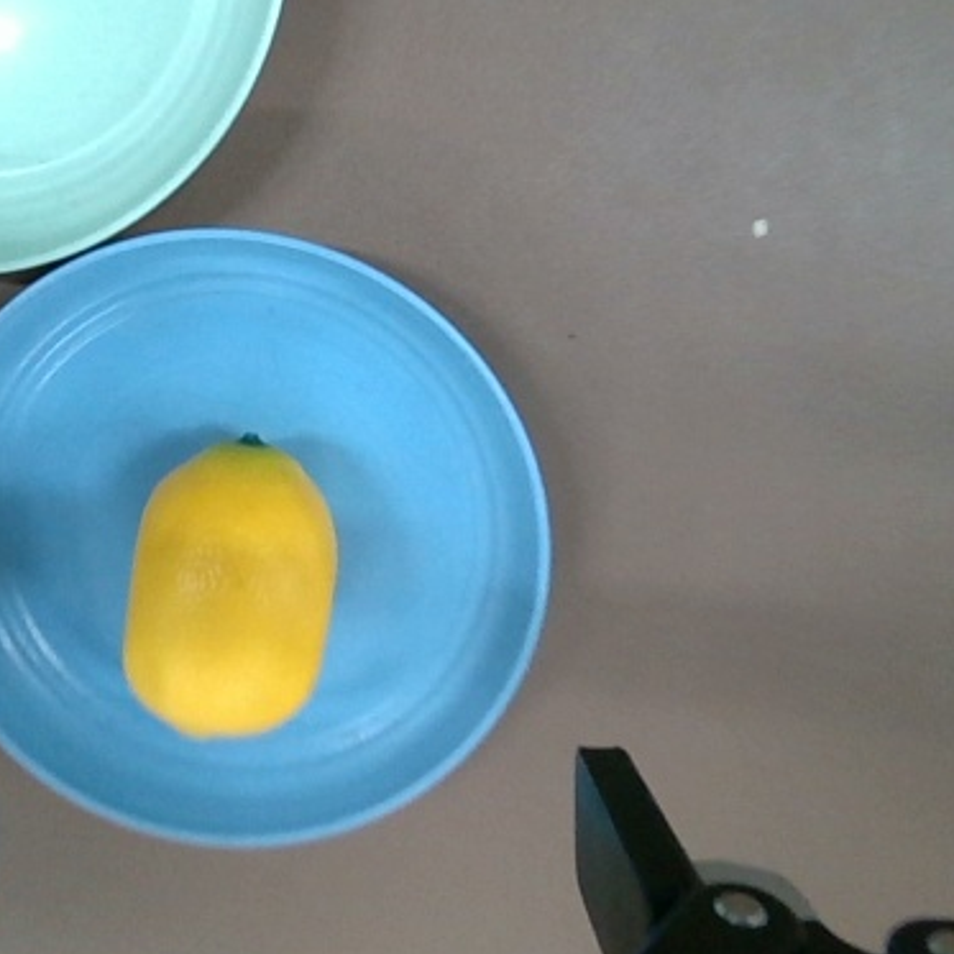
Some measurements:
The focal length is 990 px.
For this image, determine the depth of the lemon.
approximately 0.270 m

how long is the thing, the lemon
approximately 0.086 m

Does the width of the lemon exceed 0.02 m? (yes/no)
yes

